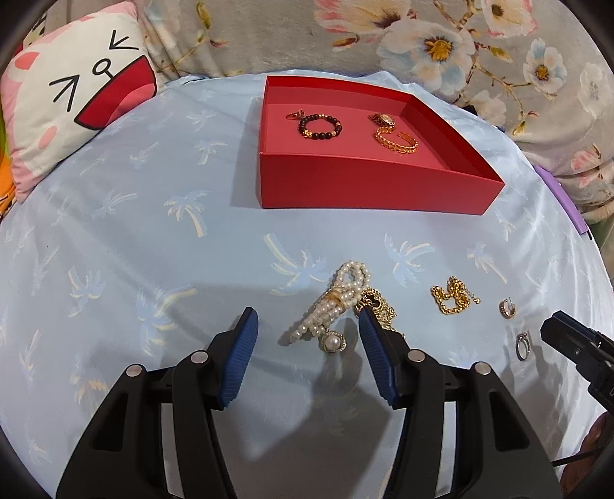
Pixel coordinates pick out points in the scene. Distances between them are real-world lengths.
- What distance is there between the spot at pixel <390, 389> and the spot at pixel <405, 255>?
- 11.6 cm
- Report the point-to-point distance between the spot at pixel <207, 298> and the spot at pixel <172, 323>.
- 2.6 cm
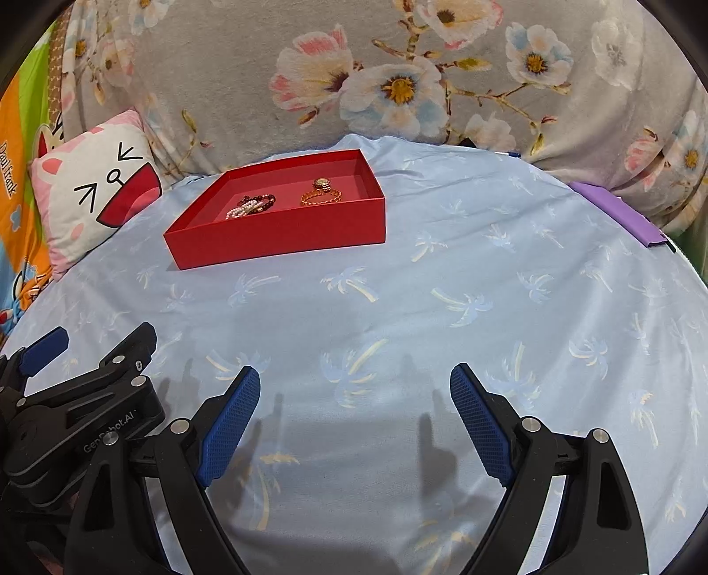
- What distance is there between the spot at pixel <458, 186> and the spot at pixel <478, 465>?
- 37.2 cm
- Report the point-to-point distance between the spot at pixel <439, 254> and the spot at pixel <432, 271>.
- 2.9 cm
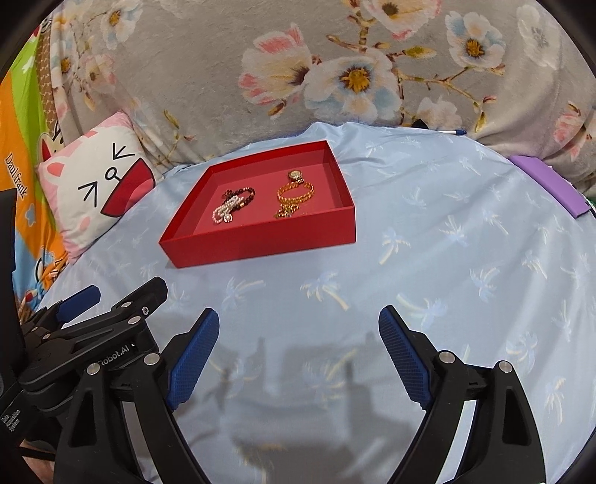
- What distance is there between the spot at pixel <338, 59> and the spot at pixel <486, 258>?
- 45.8 cm
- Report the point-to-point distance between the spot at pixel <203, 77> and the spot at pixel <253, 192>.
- 33.9 cm
